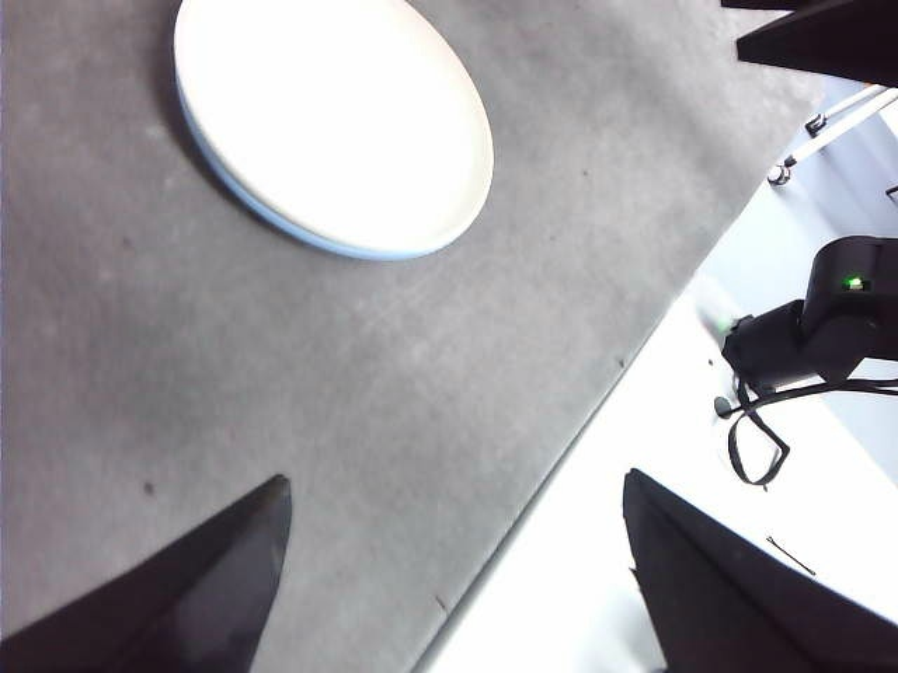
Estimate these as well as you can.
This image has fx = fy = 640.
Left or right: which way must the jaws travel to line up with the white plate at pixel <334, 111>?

Pretty sure it's left.

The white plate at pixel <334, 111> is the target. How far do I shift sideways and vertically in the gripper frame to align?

Shift 8.2 centimeters to the left and 6.3 centimeters up.

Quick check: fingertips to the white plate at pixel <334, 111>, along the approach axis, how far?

Roughly 33.2 centimeters ahead of the tips.

